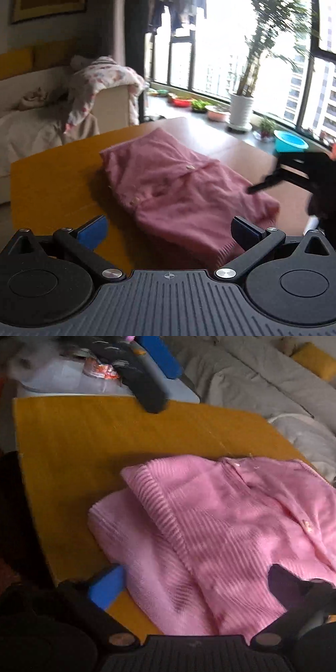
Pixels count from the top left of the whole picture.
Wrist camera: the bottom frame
Which of pixel (231, 517) and pixel (138, 456) is at the greater distance from the camera?
Answer:
Pixel (138, 456)
Which of pixel (211, 657) and the cardigan at (225, 528) is at the greater distance from the camera?
Answer:
The cardigan at (225, 528)
Which of pixel (325, 354) and pixel (300, 421) is at the greater distance from the camera?
Answer:
Pixel (325, 354)
